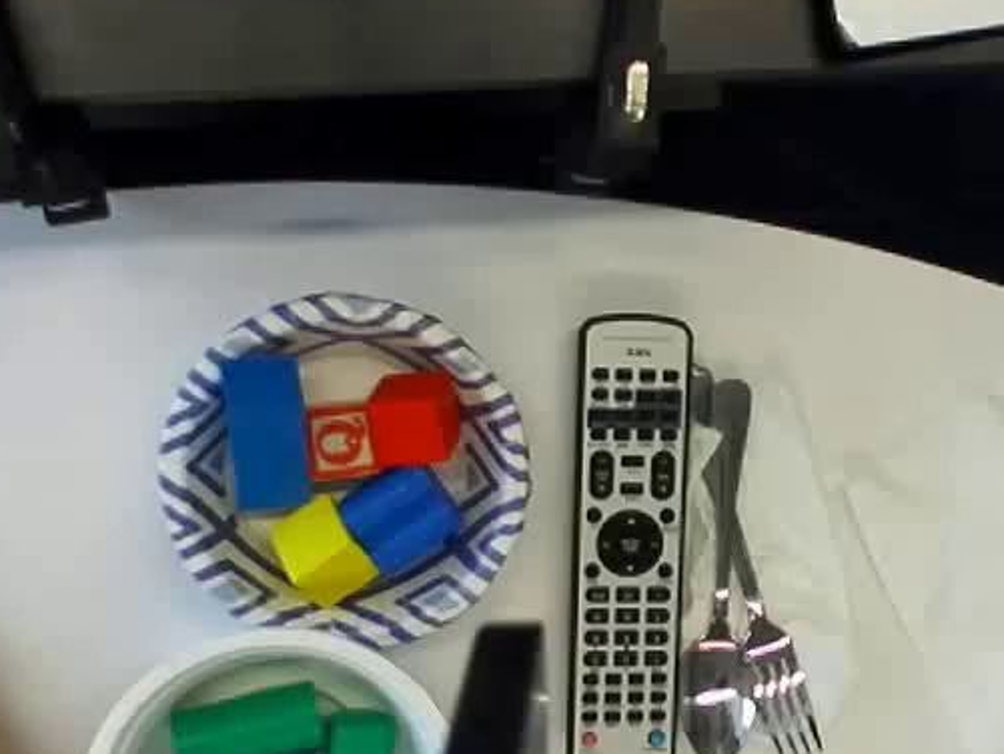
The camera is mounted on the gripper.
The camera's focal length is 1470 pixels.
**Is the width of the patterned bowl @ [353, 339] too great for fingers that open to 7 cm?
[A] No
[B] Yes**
B

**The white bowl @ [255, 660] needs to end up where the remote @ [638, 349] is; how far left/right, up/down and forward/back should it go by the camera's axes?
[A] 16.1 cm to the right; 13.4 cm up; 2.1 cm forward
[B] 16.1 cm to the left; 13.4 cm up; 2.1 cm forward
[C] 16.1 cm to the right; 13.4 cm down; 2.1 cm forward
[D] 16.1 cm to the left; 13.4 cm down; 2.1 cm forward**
A

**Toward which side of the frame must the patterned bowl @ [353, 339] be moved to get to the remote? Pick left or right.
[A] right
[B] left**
A

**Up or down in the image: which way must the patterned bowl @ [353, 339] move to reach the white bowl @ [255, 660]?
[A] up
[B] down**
B

